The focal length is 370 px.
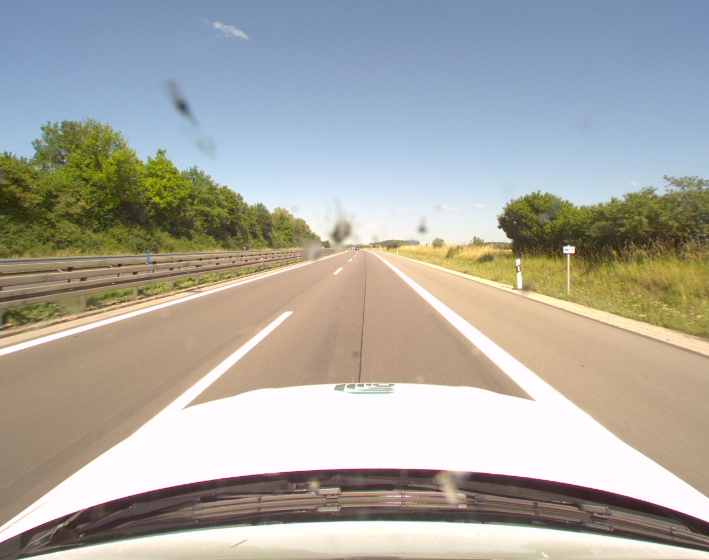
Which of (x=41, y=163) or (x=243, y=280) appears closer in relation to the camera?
(x=243, y=280)

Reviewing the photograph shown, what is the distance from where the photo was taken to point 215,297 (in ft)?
37.9

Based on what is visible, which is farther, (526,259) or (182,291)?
(526,259)

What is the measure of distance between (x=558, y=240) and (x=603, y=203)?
2778mm

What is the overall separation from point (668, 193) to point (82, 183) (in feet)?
141

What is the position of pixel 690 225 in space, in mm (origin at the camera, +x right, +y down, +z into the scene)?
(9988, -1607, 10823)

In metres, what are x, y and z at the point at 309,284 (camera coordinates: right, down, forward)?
(-1.86, 0.12, 15.41)

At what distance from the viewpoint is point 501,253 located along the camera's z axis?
26603mm

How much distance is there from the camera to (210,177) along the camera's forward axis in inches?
2413

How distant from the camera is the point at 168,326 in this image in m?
7.43

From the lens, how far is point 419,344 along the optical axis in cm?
585

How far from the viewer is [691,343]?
18.9 ft

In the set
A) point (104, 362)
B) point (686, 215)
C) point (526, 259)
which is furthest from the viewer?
point (526, 259)

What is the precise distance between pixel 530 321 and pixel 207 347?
5.86 m

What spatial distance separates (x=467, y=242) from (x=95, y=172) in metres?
39.2

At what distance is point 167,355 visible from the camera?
5512 mm

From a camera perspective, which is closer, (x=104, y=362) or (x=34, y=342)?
(x=104, y=362)

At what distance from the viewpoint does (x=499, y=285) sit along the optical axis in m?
14.0

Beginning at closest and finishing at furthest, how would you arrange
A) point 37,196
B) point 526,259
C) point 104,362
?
point 104,362
point 526,259
point 37,196

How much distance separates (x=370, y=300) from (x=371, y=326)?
3.46 m

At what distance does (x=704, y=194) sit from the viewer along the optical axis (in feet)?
36.7

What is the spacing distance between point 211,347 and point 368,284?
935cm

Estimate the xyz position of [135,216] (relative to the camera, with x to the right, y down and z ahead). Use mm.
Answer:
(-26596, -7750, 44900)
